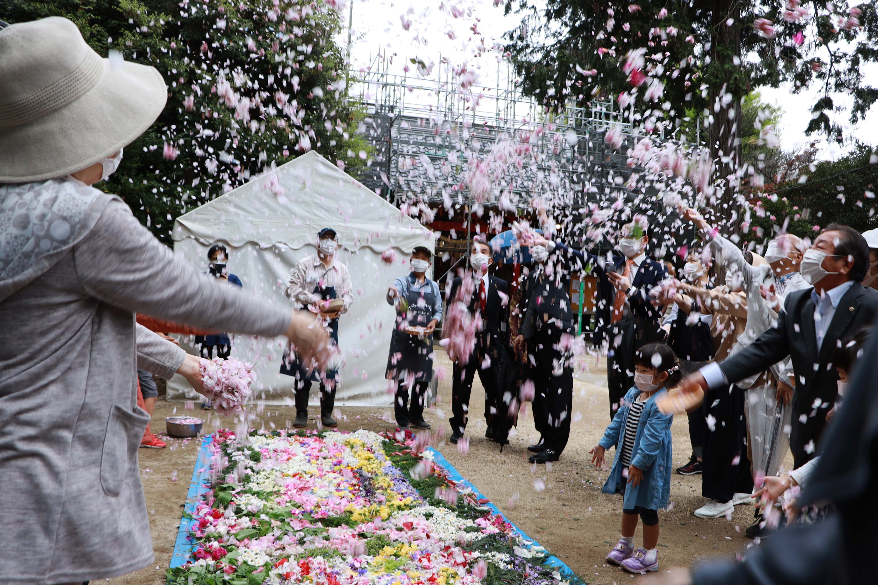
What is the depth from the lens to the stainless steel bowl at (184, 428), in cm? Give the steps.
Opposite edges: (165, 421), (204, 421)
Real size parallel to the image plane ≈ 37.7 cm
Apparent size = 204 − 165 = 39 px
Focal length ≈ 670 px
Distance from the camera = focal length × real size ÷ apparent size = 670 × 37.7 ÷ 39 = 647.7 cm
